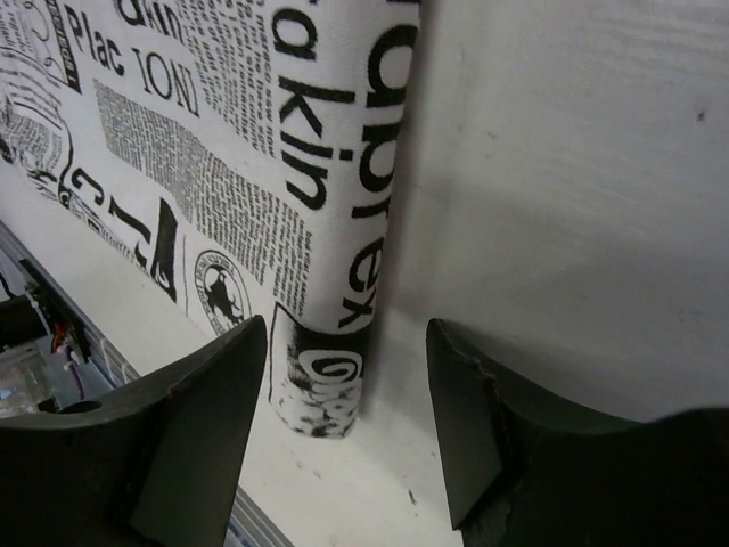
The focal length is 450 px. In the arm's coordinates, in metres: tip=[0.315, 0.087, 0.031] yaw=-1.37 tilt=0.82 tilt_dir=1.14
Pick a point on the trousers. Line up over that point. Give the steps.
Trousers: at (330, 388)
Going straight down, the gripper lands at: (352, 326)
Gap right in the image ≈ -0.009 m
Gap up in the image ≈ -0.031 m
Image right, in the arm's axes = (cos(yaw), sin(yaw)) = (cos(-1.37), sin(-1.37)) = (0.199, -0.980)
Image up, in the arm's axes = (-sin(yaw), cos(yaw)) = (0.980, 0.199)
Move = gap right · image right + gap up · image up = -0.009 · (0.199, -0.980) + (-0.031) · (0.980, 0.199) = (-0.032, 0.003) m
Goal = tip + move = (0.315, 0.087) + (-0.032, 0.003) = (0.283, 0.090) m
Length of the move = √((-0.032)² + 0.003²) = 0.032 m
Lined up before the move (within 0.02 m)? 0.032 ≥ 0.02, so no
